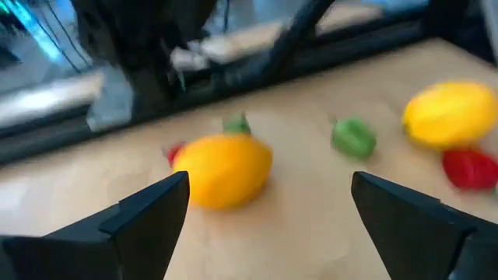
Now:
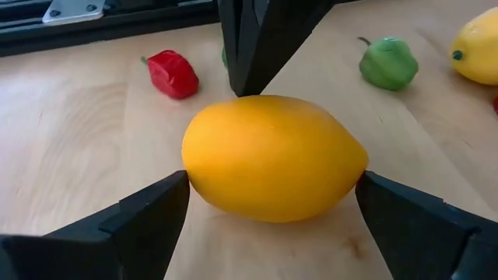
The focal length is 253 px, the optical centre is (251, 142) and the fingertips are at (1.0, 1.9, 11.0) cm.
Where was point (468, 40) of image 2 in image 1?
[412, 116]
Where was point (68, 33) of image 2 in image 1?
[105, 131]
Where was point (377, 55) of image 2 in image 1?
[342, 132]
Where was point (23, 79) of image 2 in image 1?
[76, 172]
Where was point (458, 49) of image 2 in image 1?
[405, 123]
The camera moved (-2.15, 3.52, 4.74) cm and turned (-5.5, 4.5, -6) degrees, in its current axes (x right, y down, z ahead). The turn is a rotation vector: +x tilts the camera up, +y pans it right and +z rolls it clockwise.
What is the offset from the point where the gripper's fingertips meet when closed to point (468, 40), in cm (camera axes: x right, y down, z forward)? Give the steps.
Match in image 1: (412, 116)
Lens distortion: small
With the camera's turn undone = (412, 116) rotated by (5.5, -4.5, 6) degrees = (390, 108)
Disparity in x = 390 - 468 = -78 px
Pixels from centre = 390 - 251 = 139 px
Depth = (focal length * move right - pixels from centre * move ahead) / disparity = (253 * (-2.15) - 139 * 4.74) / (-78) = (-543.95 - 658.86) / (-78) = -1202.81 / (-78) = 15.4 cm
Right of the camera ≈ 13.4 cm
Down from the camera ≈ -6.3 cm
From the fingertips = (right, down, depth) - fingertips = (13.4, -6.3, 15.4) - (1.0, 1.9, 11.0) = (12.4, -8.2, 4.4) cm
Would closing now pinch that exact spot? no
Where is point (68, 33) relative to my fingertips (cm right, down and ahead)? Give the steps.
Match in image 1: (105, 131)
Lens distortion: small
With the camera's turn undone = (105, 131) rotated by (5.5, -4.5, 6) degrees = (79, 88)
Disparity in y = 88 - 33 = 55 px
Pixels from centre = 88 - 142 = -54 px
Depth = (focal length * move down - pixels from centre * move ahead) / disparity = (253 * 3.52 - (-54) * 4.74) / 55 = (890.56 - (-255.96)) / 55 = 1146.52 / 55 = 20.8 cm
Right of the camera ≈ -15.2 cm
Down from the camera ≈ -9.2 cm
From the fingertips = (right, down, depth) - fingertips = (-15.2, -9.2, 20.8) - (1.0, 1.9, 11.0) = (-16.2, -11.1, 9.8) cm
Would closing now pinch that exact spot? no
